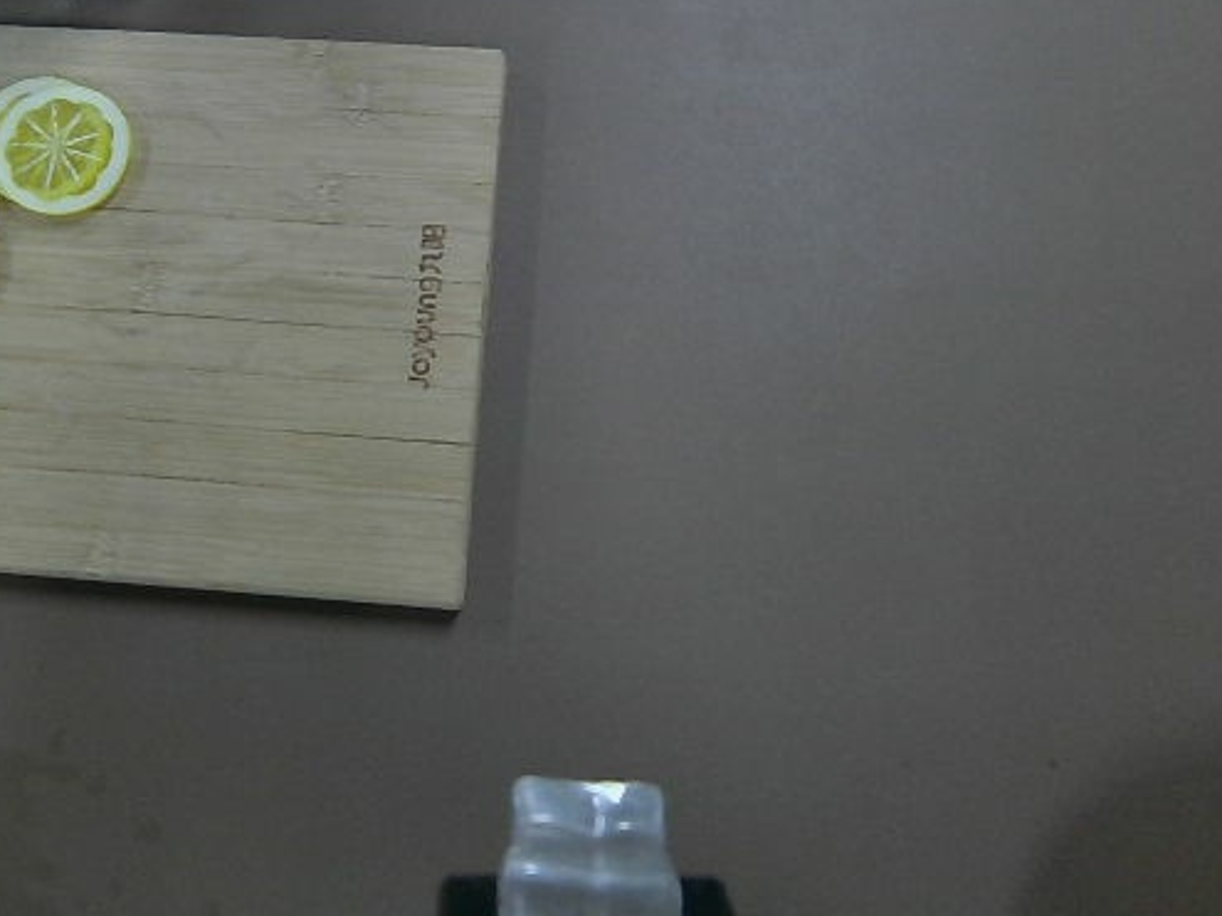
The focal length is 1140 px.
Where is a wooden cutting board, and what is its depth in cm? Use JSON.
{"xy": [220, 374], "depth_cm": 46.8}
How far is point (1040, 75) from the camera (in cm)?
49.9
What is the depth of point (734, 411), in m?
0.47
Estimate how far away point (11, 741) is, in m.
0.45
